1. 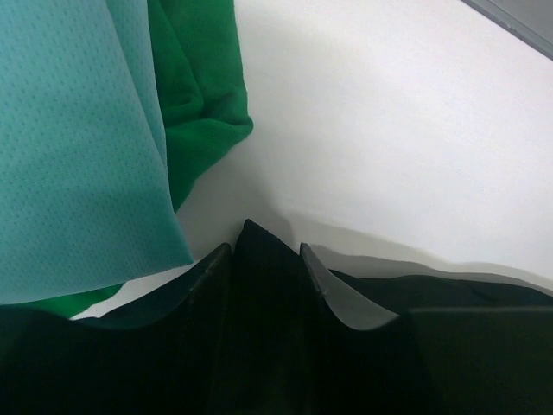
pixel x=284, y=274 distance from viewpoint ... 16.8 cm
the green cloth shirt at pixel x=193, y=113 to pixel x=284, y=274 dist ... 9.1 cm
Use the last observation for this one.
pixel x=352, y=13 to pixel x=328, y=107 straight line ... 4.2 cm
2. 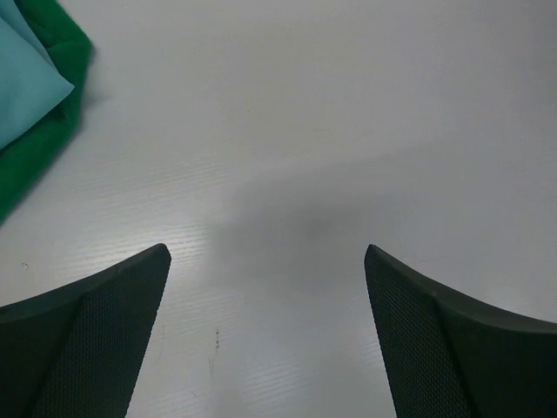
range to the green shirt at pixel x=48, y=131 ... 31.2 cm
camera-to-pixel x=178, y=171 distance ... 34.5 cm
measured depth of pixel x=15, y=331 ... 6.3 cm
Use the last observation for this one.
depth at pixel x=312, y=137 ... 36.1 cm
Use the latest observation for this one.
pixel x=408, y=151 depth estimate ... 37.2 cm
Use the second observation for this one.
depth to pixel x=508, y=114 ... 38.6 cm
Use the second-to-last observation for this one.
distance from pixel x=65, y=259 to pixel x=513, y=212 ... 25.4 cm
